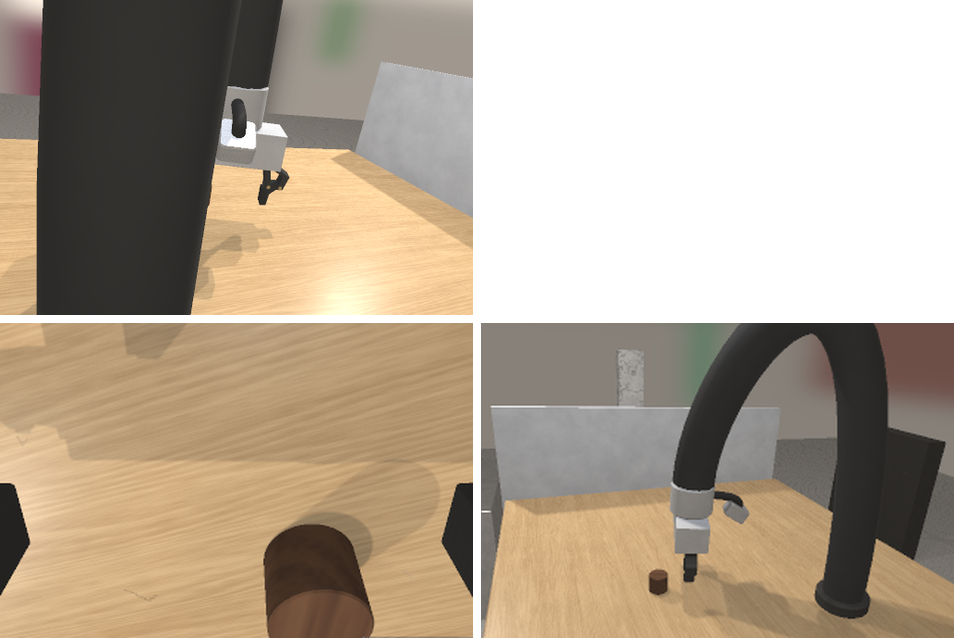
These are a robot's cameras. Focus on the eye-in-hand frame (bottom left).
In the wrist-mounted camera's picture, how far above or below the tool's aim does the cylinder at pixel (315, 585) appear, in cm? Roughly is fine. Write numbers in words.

Down three centimetres.

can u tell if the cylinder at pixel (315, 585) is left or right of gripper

Right.

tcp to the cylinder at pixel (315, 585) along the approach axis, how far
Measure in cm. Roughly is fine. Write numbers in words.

One centimetre.

